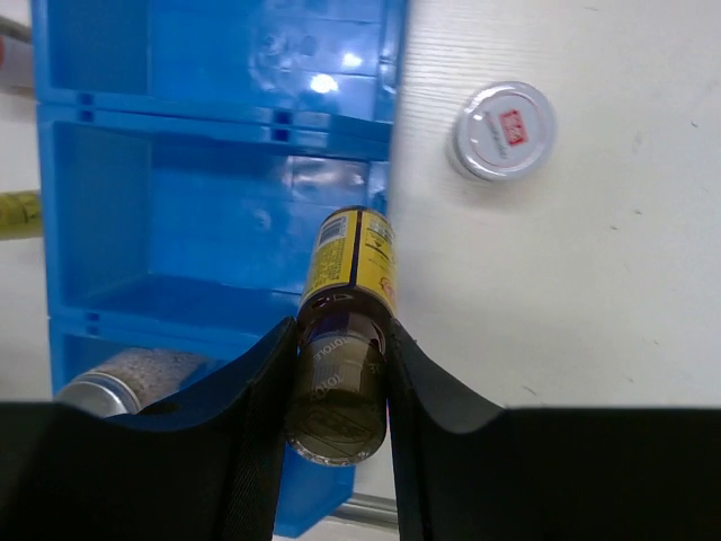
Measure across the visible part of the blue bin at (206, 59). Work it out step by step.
Physical size ≈ 24.3 cm
Opposite edges: (36, 61), (398, 61)
Apparent size = 398 - 36 = 362 px
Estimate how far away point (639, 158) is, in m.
0.354
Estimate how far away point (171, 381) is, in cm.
34.0
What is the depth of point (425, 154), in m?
0.375
